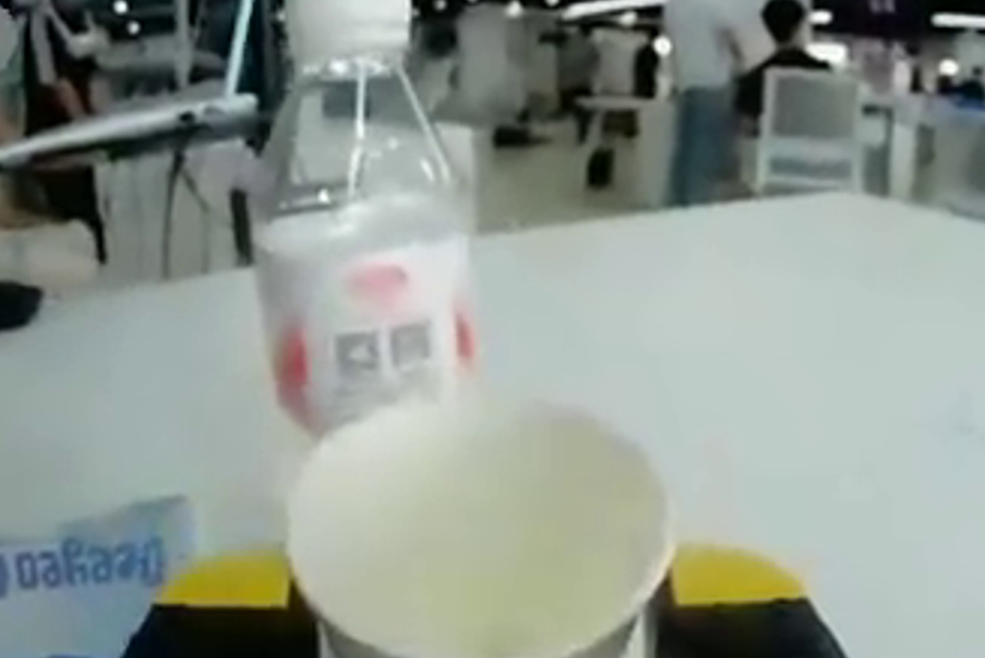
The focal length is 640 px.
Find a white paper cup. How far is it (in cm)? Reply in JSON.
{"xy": [478, 539], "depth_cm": 9.9}
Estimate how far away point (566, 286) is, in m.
0.468
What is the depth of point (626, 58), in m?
4.877
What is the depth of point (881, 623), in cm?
14.4
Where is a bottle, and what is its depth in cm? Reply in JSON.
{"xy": [358, 202], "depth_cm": 14.7}
